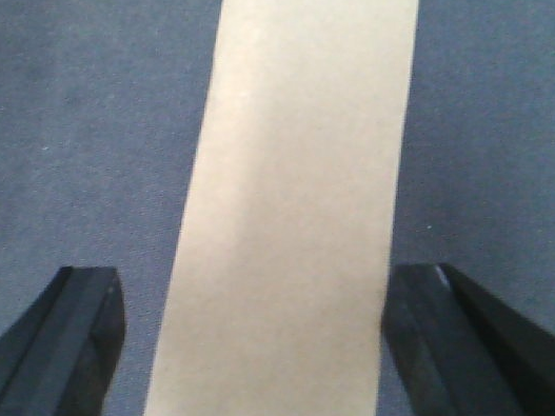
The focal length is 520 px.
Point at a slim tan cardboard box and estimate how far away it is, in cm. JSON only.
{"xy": [270, 339], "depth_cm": 11.7}
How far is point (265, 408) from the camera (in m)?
0.112
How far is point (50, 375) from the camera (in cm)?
7.8
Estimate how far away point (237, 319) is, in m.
0.118
